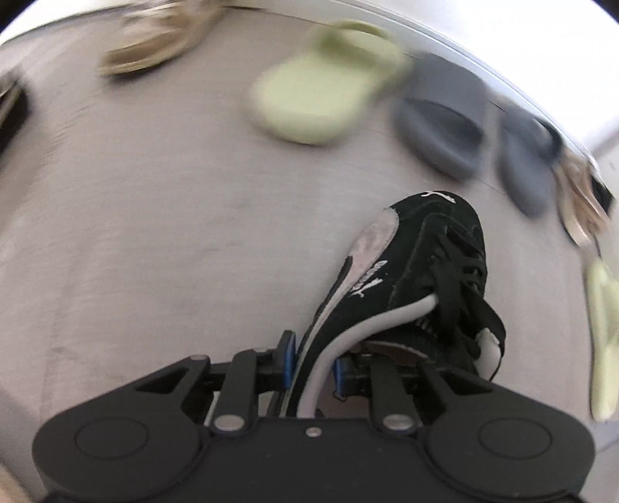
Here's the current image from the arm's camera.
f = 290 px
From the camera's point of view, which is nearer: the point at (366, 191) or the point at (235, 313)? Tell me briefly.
I'd say the point at (235, 313).
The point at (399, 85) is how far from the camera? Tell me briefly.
The depth is 32.9 cm.
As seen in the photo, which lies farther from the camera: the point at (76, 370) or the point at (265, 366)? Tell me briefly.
It would be the point at (76, 370).
